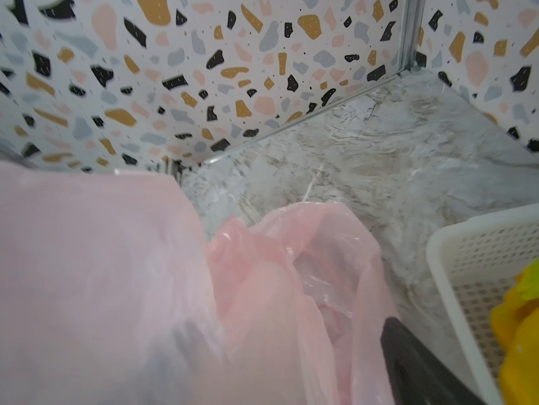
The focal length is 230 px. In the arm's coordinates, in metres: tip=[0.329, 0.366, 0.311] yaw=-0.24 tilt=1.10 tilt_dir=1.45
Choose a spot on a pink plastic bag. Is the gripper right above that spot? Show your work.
Pink plastic bag: pixel (185, 336)
Spot straight below the gripper: (339, 362)
Error right in the image ≈ -0.036 m
Error up in the image ≈ -0.004 m
Image right, in the arm's axes = (cos(yaw), sin(yaw)) = (cos(-0.24), sin(-0.24)) = (0.971, -0.238)
Image up, in the arm's axes = (-sin(yaw), cos(yaw)) = (0.238, 0.971)
Move = error right × image right + error up × image up = -0.036 × (0.971, -0.238) + (-0.004) × (0.238, 0.971) = (-0.036, 0.005) m
Goal = tip + move = (0.329, 0.366) + (-0.036, 0.005) = (0.293, 0.371) m
Distance to move = √((-0.036)² + 0.005²) = 0.036 m
Lined up (within 0.02 m)? 0.036 ≥ 0.02, so no
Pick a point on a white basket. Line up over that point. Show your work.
White basket: pixel (479, 252)
Spot straight below the gripper: (339, 362)
Error right in the image ≈ 0.197 m
Error up in the image ≈ 0.109 m
Image right, in the arm's axes = (cos(yaw), sin(yaw)) = (cos(-0.24), sin(-0.24)) = (0.971, -0.238)
Image up, in the arm's axes = (-sin(yaw), cos(yaw)) = (0.238, 0.971)
Move = error right × image right + error up × image up = 0.197 × (0.971, -0.238) + 0.109 × (0.238, 0.971) = (0.217, 0.059) m
Goal = tip + move = (0.329, 0.366) + (0.217, 0.059) = (0.546, 0.425) m
Distance to move = √(0.217² + 0.059²) = 0.225 m
Already lined up (within 0.02 m)? 0.225 ≥ 0.02, so no
